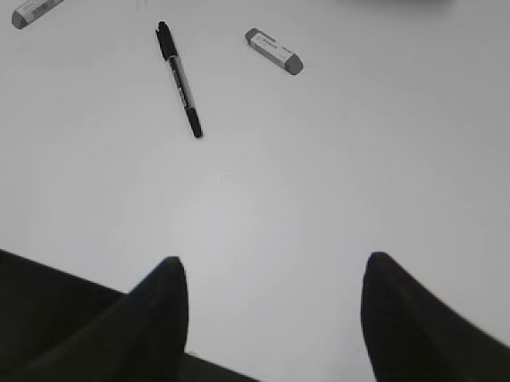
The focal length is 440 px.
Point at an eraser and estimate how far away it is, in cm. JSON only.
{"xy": [273, 49], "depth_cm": 42.2}
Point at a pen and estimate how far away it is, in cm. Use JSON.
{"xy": [179, 79], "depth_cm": 41.1}
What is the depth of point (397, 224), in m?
0.355
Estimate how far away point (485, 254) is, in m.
0.344
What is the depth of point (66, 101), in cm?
41.0
